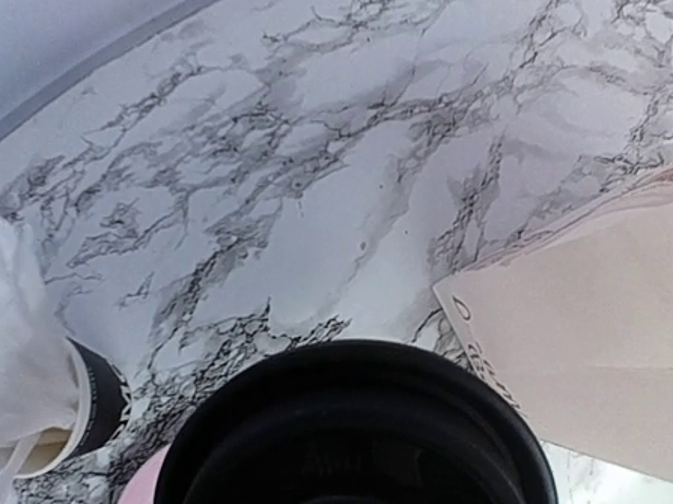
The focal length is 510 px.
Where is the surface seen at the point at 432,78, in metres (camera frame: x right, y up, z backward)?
(0.082, 0.149, -0.415)

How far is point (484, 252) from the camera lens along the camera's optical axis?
366mm

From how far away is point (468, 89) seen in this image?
1.357ft

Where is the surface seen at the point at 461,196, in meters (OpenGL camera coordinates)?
(0.096, 0.043, -0.381)

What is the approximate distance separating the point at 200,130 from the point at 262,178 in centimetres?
7.0

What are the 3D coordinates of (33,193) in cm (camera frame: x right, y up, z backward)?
(-25.6, 5.3, -37.9)

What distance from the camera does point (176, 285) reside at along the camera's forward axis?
0.356 metres

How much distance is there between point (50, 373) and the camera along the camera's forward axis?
0.187 metres

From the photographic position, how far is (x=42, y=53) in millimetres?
394

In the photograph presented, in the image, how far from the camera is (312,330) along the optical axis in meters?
0.348

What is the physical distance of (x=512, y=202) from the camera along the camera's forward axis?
1.248ft

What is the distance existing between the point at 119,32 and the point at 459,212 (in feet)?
1.175

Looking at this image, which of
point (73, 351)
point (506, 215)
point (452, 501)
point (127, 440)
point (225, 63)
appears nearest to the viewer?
point (452, 501)

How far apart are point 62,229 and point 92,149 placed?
2.86 inches

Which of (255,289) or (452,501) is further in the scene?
(255,289)

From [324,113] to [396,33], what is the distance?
0.365 ft

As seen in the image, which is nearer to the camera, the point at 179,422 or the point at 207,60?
the point at 179,422

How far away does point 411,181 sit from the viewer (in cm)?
38.4

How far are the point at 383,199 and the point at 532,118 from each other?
0.511ft

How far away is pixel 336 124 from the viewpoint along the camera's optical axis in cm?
39.9

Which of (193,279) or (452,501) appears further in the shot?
(193,279)

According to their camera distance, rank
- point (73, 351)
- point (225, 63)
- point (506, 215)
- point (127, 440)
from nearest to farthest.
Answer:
point (73, 351) < point (127, 440) < point (506, 215) < point (225, 63)

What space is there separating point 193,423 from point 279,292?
0.262 meters
